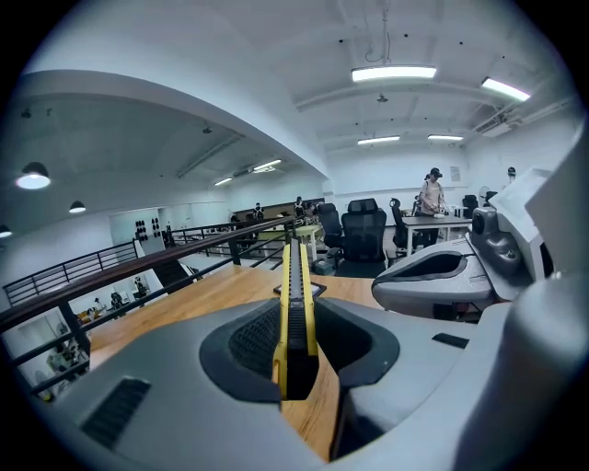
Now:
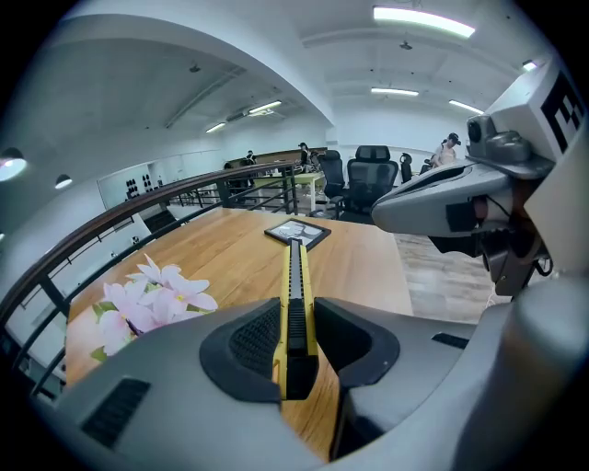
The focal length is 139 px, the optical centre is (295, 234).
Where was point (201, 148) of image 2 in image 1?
[208, 199]
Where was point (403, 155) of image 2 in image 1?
[392, 200]
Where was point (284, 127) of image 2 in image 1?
[285, 182]
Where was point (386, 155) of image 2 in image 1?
[375, 206]
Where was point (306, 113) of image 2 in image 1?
[303, 169]
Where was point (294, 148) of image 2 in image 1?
[294, 200]
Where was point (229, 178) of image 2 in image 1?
[238, 236]
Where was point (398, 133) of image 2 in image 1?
[386, 177]
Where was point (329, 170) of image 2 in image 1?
[327, 221]
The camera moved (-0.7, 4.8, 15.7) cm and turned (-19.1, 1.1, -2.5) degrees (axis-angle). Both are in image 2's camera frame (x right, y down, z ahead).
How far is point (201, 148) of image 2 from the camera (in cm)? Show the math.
Same point in image 1: (208, 199)
Lens distortion: too large to triangulate
Estimated depth ≈ 478.4 cm
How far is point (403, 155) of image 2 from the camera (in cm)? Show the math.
Same point in image 1: (392, 200)
Lens distortion: too large to triangulate
Estimated depth ≈ 171.0 cm
